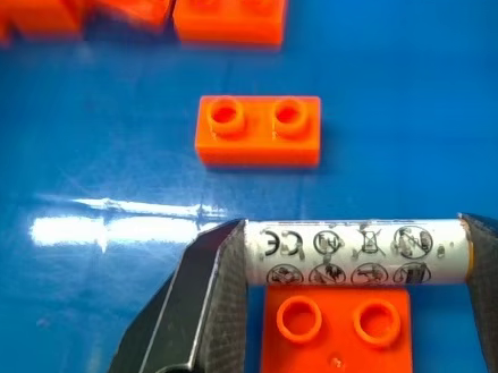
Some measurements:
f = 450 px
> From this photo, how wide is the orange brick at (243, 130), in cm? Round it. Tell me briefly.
For the orange brick at (243, 130), the width is 2 centimeters.
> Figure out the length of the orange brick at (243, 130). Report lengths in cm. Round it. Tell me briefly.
A ruler laid along the orange brick at (243, 130) would read about 3 centimeters.
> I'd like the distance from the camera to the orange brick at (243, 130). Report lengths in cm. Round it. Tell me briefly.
The range from the camera to the orange brick at (243, 130) is 12 centimeters.
